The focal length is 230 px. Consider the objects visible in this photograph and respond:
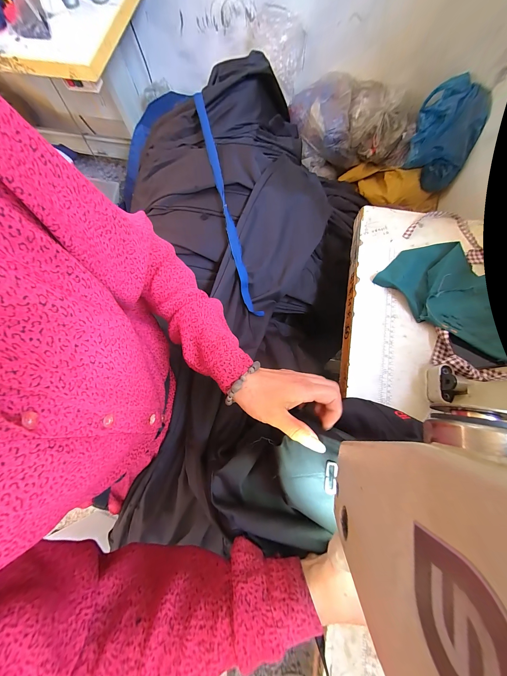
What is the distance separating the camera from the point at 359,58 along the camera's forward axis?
0.896 meters

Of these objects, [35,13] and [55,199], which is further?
[35,13]

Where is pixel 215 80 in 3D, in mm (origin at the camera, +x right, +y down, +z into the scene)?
(-87, -589, 526)

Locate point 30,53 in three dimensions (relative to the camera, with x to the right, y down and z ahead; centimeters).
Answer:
(-69.0, -88.6, 72.1)

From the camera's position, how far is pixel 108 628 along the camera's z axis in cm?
21.9

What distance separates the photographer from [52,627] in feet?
0.638

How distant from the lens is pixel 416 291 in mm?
431

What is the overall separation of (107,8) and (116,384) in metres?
1.269

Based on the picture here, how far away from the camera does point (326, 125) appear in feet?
3.087

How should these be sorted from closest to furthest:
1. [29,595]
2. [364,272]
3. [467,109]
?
[29,595]
[364,272]
[467,109]

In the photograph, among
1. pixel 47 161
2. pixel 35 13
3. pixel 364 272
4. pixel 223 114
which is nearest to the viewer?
pixel 47 161

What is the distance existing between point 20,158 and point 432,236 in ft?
2.001

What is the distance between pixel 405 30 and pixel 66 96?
1463 millimetres

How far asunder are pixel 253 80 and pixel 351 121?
0.645 meters

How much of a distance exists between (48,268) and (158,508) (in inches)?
17.28

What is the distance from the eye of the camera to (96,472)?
0.746 feet

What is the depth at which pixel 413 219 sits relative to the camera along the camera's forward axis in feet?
1.569

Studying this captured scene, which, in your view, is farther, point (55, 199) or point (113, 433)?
point (113, 433)

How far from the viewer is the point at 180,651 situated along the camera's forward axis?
202mm

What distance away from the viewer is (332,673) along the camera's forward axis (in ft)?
1.014

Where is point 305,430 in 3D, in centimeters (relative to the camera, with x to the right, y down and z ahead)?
(5.6, 10.0, 25.4)

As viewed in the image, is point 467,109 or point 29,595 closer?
point 29,595

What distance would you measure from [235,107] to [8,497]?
2.508 ft
